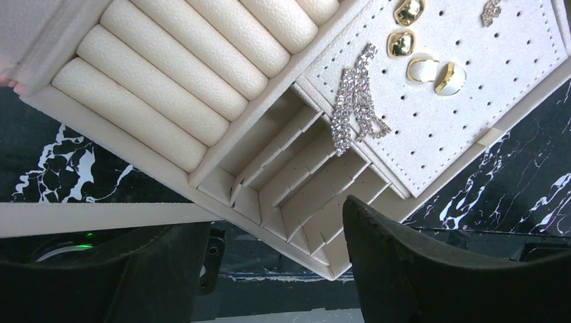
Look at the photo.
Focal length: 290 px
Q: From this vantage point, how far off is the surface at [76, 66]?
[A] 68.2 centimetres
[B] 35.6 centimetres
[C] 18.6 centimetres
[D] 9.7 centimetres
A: D
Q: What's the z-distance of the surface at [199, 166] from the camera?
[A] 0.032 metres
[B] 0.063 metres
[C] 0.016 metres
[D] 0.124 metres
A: D
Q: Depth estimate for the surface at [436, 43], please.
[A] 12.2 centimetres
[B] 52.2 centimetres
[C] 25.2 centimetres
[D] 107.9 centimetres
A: A
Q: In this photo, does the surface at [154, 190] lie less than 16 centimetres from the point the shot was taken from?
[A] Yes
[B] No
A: B
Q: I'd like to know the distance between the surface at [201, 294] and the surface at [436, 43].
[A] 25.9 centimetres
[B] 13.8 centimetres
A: A
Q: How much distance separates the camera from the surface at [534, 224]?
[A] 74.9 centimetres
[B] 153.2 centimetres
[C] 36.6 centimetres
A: C
